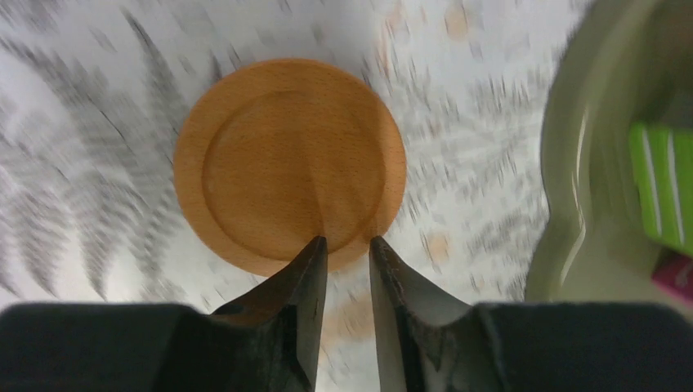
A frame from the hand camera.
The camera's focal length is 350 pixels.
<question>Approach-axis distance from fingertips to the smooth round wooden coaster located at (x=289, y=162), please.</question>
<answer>0.7 in</answer>
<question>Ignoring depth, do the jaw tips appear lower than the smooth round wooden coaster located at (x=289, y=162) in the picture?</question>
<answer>Yes</answer>
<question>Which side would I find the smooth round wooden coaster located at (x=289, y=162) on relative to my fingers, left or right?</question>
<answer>Left</answer>
